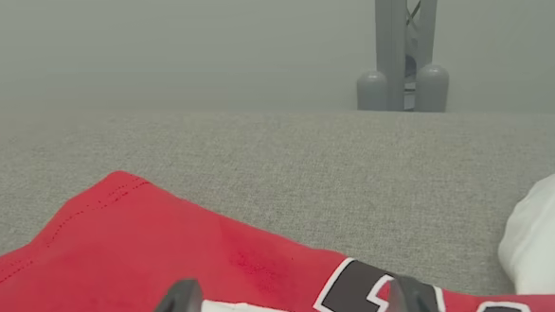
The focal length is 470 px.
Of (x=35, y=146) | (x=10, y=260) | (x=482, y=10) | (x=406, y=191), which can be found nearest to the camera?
(x=10, y=260)

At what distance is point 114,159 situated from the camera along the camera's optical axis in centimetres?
32.9

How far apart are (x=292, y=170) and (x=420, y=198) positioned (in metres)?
0.08

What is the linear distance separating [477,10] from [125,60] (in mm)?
448

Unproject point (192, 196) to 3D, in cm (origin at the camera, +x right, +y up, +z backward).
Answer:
(-5.1, -2.5, -27.9)

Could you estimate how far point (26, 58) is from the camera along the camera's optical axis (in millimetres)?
697

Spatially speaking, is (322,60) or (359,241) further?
(322,60)

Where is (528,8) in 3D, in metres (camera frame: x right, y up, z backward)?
(0.266, 0.156, -0.502)

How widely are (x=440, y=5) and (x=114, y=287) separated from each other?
47.3 cm

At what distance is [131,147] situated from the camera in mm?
341

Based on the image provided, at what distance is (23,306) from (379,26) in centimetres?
47.7

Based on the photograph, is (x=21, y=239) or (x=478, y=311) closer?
(x=478, y=311)

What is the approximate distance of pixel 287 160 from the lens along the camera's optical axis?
0.985ft

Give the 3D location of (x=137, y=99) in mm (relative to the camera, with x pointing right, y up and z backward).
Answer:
(-203, 80, -694)

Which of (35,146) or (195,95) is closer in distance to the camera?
(35,146)

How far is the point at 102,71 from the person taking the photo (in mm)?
680

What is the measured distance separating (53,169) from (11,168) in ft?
0.11

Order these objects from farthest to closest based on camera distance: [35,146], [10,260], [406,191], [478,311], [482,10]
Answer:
1. [482,10]
2. [35,146]
3. [406,191]
4. [10,260]
5. [478,311]

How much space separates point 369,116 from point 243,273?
0.18 meters

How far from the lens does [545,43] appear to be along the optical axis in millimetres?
519

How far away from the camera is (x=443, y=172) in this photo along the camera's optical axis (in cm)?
27.2

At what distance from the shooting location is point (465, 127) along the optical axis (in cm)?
31.4

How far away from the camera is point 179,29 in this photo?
1.997 feet
